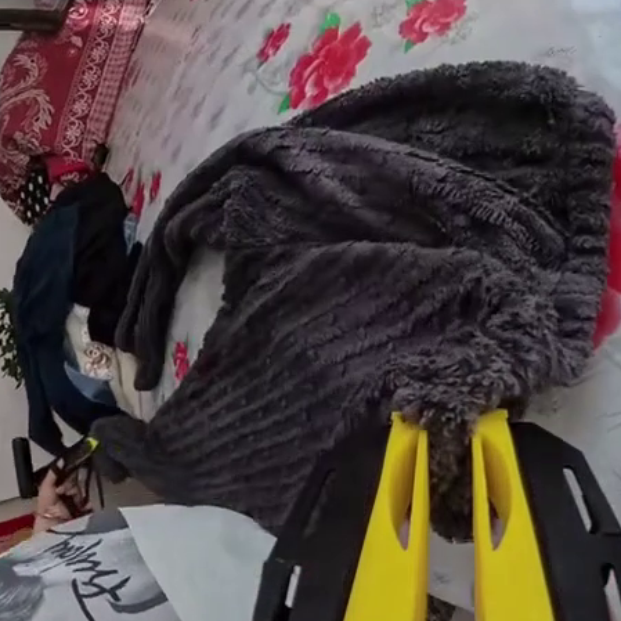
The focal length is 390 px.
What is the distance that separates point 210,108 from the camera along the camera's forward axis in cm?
78.6

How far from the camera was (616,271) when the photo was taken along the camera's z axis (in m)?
0.224

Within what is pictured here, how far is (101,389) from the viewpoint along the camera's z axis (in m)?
1.045

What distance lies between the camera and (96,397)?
3.335 feet

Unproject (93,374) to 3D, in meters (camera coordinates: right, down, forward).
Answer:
(-0.622, 0.138, 1.043)

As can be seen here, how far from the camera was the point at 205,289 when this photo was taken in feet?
2.276

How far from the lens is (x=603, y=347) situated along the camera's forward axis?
226mm

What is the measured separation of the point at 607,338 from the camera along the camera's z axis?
224 mm

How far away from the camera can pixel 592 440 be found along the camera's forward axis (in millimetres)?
221

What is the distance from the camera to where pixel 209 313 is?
67.7 centimetres
